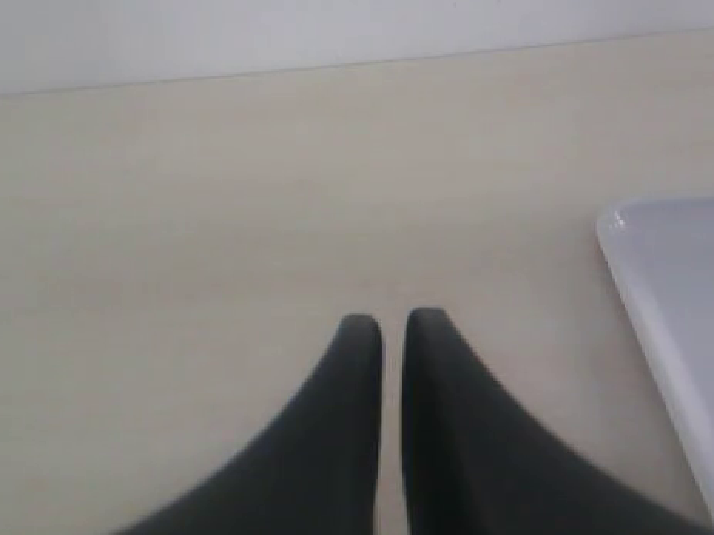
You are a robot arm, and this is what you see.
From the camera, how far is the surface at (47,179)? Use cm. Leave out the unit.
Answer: 55.1
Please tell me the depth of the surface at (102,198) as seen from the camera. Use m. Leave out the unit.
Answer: 0.523
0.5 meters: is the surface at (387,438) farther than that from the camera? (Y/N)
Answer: N
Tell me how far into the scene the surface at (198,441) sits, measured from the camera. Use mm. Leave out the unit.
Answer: 348
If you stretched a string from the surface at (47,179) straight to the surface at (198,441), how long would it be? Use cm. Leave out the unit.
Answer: 28.9
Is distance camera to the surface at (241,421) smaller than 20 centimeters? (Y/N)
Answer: N
